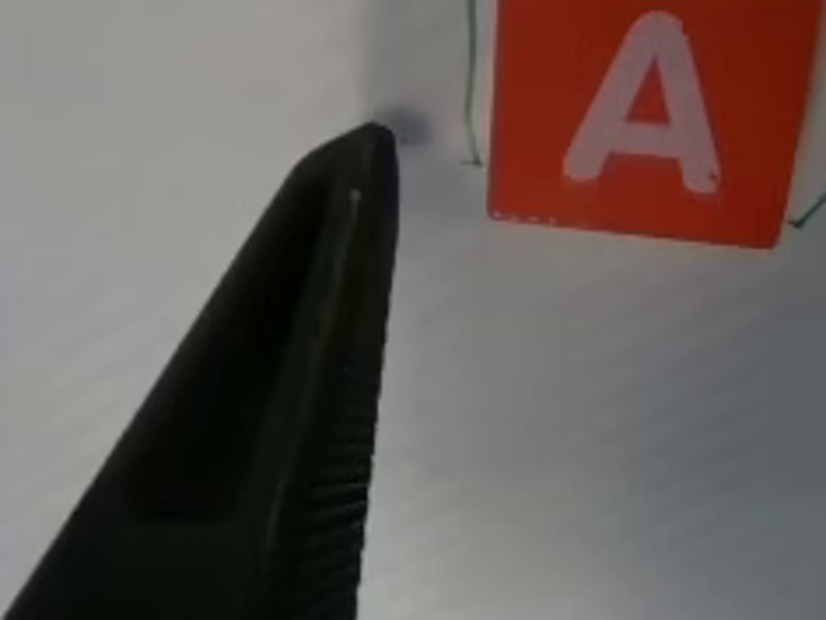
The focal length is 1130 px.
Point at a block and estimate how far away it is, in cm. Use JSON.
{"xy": [652, 75], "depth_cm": 10.5}
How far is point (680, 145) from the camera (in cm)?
10.8
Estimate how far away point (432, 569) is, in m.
0.156
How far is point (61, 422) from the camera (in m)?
0.150
